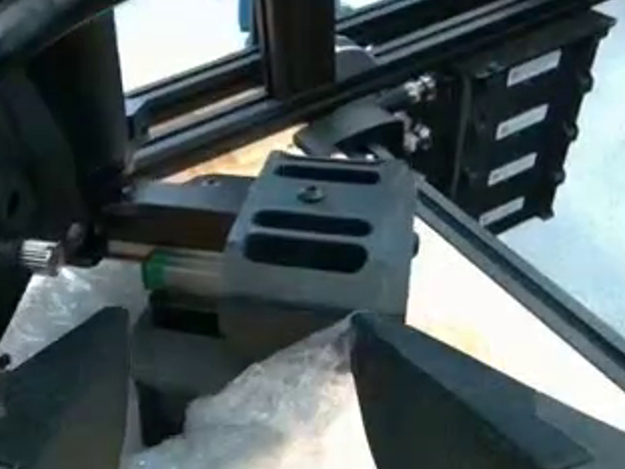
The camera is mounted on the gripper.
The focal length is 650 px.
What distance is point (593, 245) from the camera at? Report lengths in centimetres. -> Approximately 136.3 centimetres
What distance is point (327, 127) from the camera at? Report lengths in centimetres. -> Approximately 38.8 centimetres
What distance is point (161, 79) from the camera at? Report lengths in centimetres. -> Approximately 40.9 centimetres
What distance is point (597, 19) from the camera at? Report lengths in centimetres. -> Approximately 48.8 centimetres
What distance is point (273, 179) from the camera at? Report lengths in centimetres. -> Approximately 14.8 centimetres
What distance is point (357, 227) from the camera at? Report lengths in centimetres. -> Approximately 13.6 centimetres
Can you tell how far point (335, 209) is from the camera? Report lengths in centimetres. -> Approximately 13.7 centimetres
